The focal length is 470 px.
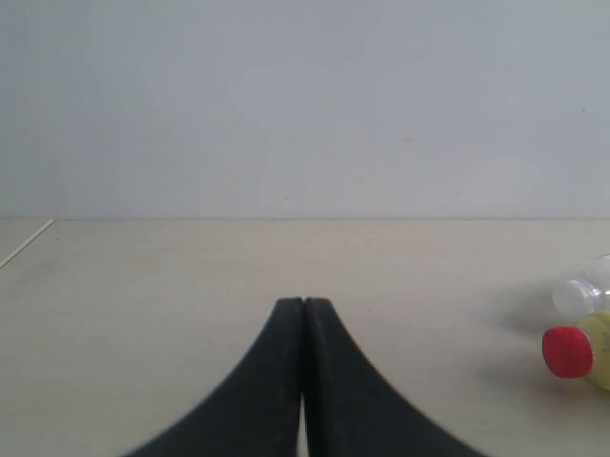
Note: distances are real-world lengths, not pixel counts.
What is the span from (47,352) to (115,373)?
8.2cm

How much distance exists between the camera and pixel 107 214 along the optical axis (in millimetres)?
723

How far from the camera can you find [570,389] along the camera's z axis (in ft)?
1.22

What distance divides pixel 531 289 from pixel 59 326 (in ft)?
1.62

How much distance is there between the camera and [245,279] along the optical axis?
21.77 inches

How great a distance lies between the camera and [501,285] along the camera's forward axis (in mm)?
519

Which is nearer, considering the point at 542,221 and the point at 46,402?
the point at 46,402

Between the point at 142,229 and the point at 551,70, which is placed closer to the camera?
the point at 551,70

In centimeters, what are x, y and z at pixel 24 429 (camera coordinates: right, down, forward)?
(-21.4, 17.1, 36.2)

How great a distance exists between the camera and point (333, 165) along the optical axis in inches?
26.24

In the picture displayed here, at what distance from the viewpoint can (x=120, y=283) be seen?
55.5 cm

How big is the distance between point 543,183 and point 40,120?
2.335 feet

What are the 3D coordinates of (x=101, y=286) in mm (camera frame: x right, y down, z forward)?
(-234, 92, 549)

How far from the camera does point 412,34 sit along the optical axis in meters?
0.59

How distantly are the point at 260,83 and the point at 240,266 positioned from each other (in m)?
0.24

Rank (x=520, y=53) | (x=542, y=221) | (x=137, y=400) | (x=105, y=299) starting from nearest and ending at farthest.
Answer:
(x=137, y=400) < (x=105, y=299) < (x=520, y=53) < (x=542, y=221)

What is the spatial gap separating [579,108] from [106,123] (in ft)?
2.09

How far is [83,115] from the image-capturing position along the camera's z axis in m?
0.67

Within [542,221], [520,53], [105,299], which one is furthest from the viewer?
[542,221]

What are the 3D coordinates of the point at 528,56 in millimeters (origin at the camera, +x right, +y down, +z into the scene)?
(280, -188, 590)

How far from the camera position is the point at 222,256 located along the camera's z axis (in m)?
0.61

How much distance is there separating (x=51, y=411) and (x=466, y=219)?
55.3cm

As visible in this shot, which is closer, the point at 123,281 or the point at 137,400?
the point at 137,400
